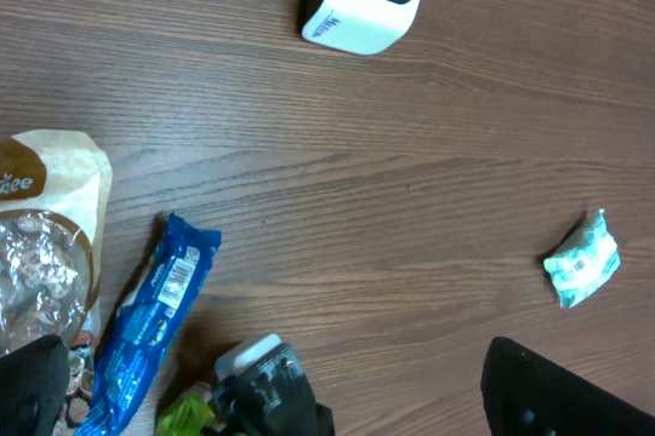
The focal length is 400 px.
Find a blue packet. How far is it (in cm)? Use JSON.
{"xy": [155, 307], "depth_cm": 29.3}
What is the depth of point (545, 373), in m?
0.071
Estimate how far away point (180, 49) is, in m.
0.325
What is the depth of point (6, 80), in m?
0.279
